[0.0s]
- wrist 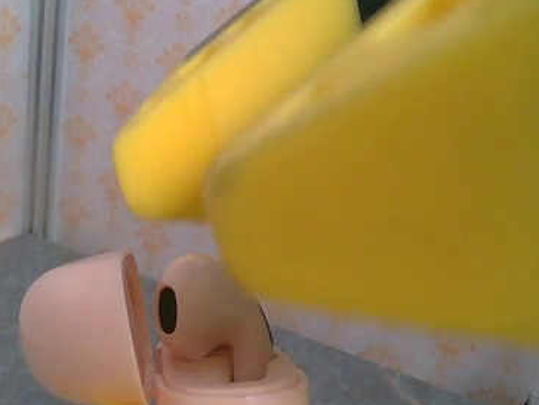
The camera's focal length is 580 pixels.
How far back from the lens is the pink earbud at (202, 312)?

8.4 centimetres.

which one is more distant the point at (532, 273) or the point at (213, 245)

The point at (213, 245).

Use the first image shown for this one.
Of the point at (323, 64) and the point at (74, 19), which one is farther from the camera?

The point at (74, 19).

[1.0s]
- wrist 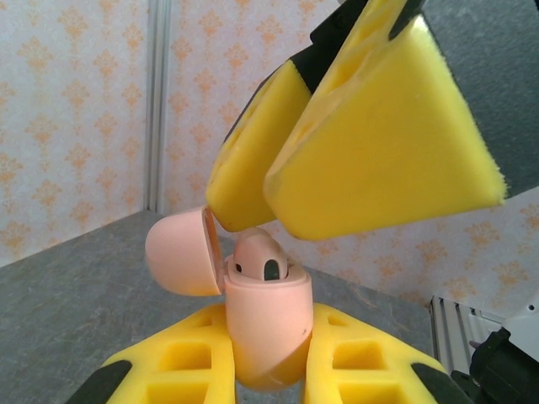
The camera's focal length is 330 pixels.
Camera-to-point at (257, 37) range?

69.3 centimetres.

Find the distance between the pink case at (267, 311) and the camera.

6.7 centimetres.

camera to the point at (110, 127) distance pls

73.4 centimetres.

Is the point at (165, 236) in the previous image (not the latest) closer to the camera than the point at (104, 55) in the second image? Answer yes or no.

No.

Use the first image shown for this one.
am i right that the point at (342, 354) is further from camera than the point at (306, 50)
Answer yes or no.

Yes.

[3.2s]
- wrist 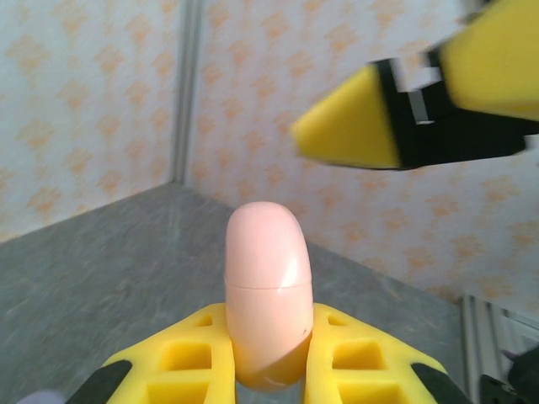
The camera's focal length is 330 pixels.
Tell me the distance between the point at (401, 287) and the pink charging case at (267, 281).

64.1 centimetres.

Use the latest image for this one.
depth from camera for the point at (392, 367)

6.0 centimetres.

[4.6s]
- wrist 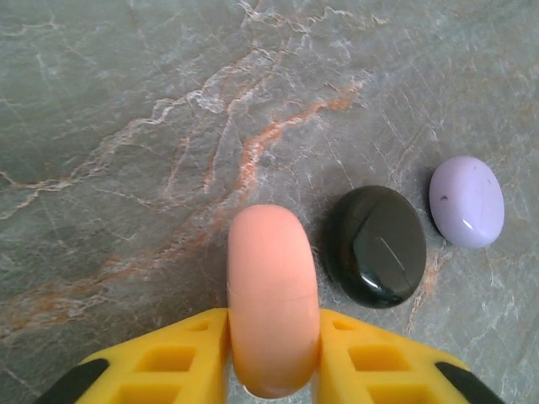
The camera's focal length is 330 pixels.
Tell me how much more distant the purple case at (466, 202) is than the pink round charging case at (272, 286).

9.4 centimetres.

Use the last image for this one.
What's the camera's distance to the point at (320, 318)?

7.9 centimetres.

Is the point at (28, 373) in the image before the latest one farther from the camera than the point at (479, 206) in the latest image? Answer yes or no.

Yes.

